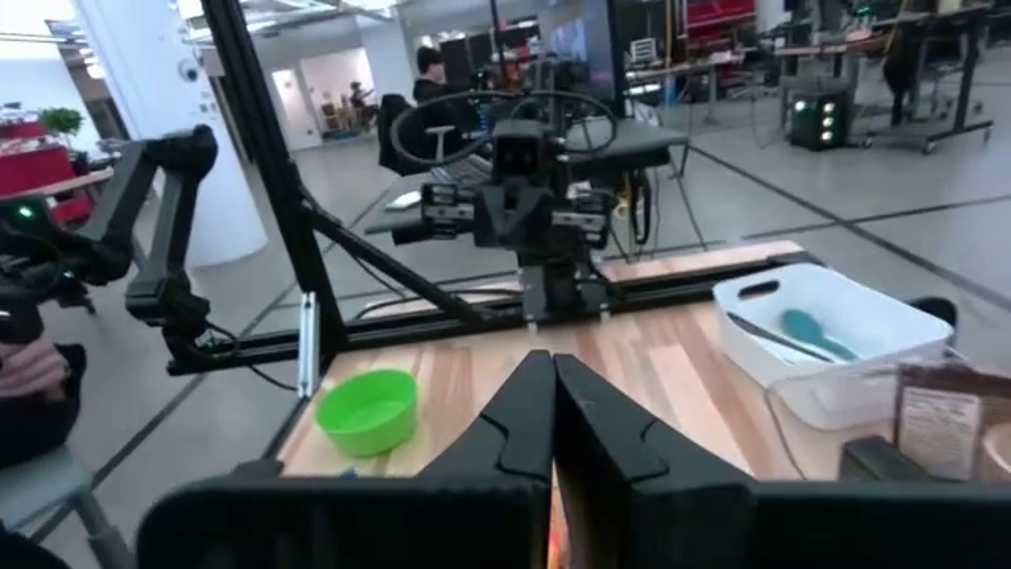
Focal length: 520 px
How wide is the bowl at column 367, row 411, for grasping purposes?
12cm
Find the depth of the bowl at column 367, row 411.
63cm
